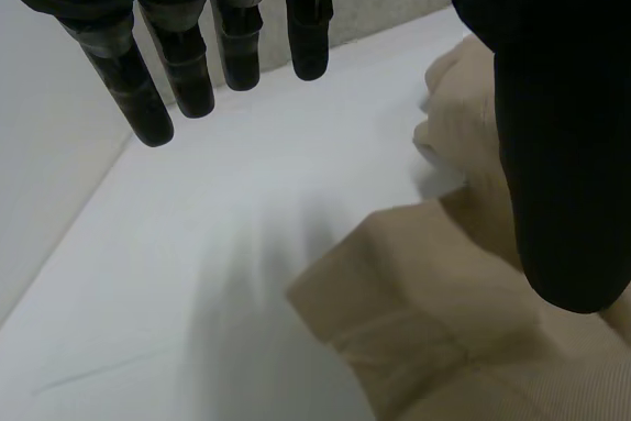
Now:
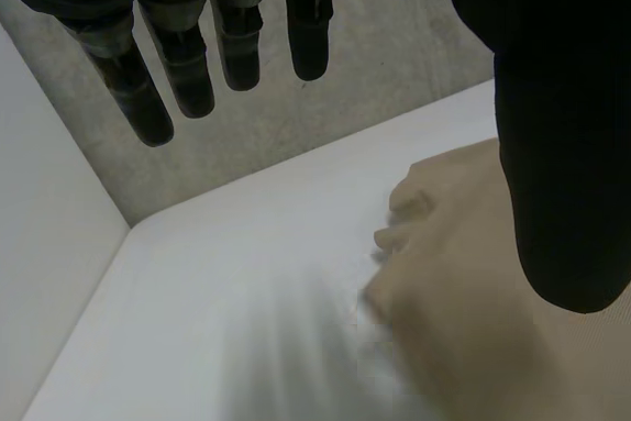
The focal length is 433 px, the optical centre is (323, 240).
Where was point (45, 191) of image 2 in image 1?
[48, 64]
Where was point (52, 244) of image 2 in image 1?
[56, 122]
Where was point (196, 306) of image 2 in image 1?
[210, 187]
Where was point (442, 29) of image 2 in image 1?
out of view
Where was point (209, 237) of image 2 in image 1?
[225, 127]
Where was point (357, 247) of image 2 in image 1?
[392, 129]
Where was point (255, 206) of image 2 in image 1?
[276, 97]
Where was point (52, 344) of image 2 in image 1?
[57, 222]
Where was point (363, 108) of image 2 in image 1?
out of view
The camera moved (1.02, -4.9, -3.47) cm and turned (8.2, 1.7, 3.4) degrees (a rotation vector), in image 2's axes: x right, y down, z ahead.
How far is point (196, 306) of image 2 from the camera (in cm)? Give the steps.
Match in image 1: (210, 187)
Lens distortion: small
Without the rotation = (210, 187) rotated by (-8.2, -1.7, -3.4) degrees = (196, 256)
Parallax in y = 256 - 306 = -50 px
Pixels from centre = 256 - 240 = 16 px
Depth = (focal length * move down - pixels from centre * move ahead) / parallax = (433 * (-4.9) - 16 * (-3.47)) / (-50) = (-2121.7 - (-55.52)) / (-50) = -2066.18 / (-50) = 41.3 cm
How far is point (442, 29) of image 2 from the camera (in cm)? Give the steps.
Match in image 1: out of view, so can't triangulate
Depth by eye: about 67.9 cm
